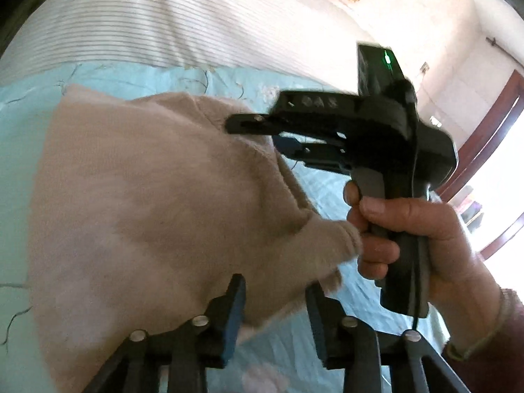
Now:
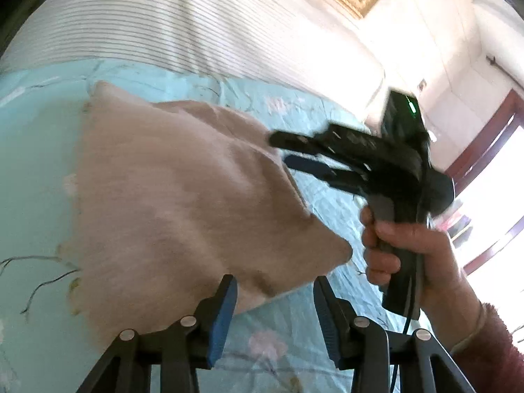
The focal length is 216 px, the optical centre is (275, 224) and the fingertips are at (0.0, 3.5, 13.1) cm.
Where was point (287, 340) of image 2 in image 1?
[289, 373]
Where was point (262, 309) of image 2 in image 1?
[257, 340]
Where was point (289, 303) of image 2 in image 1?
[291, 330]
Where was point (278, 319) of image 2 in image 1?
[277, 350]
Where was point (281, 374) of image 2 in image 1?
out of view
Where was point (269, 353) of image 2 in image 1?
[267, 389]
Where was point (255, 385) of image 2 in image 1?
out of view
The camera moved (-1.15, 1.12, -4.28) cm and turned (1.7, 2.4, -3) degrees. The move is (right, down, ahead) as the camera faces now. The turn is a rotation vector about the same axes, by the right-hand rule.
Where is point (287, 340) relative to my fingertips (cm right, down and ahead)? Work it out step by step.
In image 1: (289, 373)
Lens distortion: too large to triangulate
Depth ≈ 16.9 cm
Right of the camera ≈ 1.1 cm
Down from the camera ≈ 10.2 cm
From the fingertips = (right, down, depth) - fingertips = (1.1, 10.2, 16.9) - (0.0, 3.5, 13.1) = (1.1, 6.7, 3.8) cm
If I closed now, would that point be between the fingertips? no
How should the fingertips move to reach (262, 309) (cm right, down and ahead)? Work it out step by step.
In image 1: (257, 340)
Lens distortion: too large to triangulate
Depth ≈ 17.7 cm
Right of the camera ≈ -1.1 cm
Down from the camera ≈ 7.4 cm
From the fingertips = (right, down, depth) - fingertips = (-1.1, 7.4, 17.7) - (0.0, 3.5, 13.1) = (-1.1, 3.9, 4.6) cm
If I closed now, would that point be between the fingertips? no
